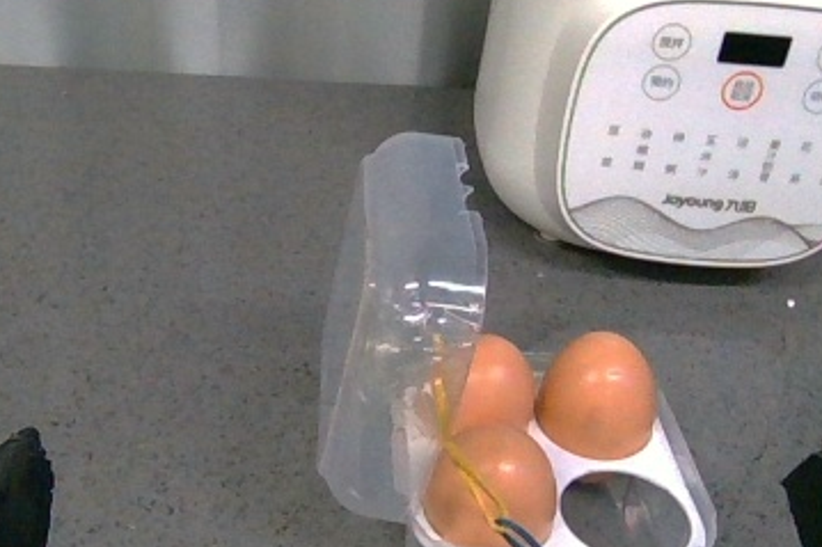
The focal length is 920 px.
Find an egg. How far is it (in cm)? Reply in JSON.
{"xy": [598, 394], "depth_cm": 30.8}
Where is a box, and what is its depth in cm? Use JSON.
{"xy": [633, 534], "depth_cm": 29.2}
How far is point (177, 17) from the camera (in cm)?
68.4
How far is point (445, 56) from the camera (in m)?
0.69
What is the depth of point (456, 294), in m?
0.22
